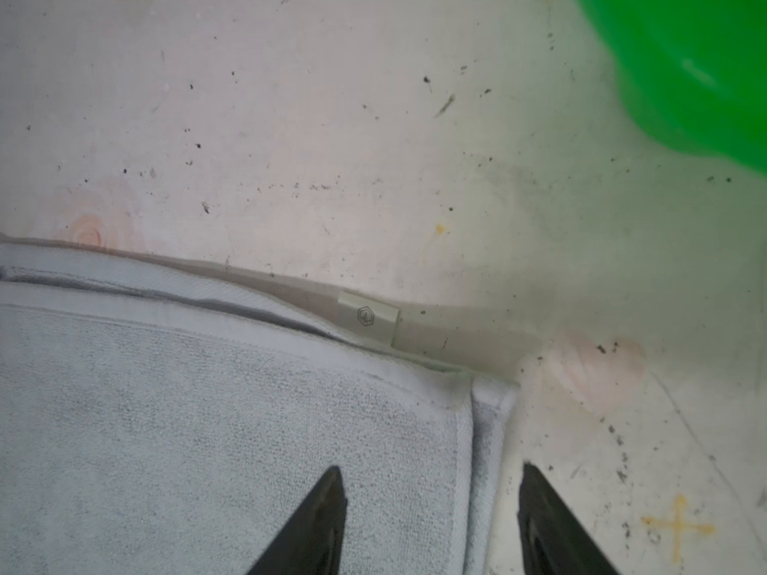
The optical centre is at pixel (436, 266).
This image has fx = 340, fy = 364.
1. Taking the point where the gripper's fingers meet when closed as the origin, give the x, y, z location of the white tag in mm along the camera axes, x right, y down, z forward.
(-29, -38, 66)
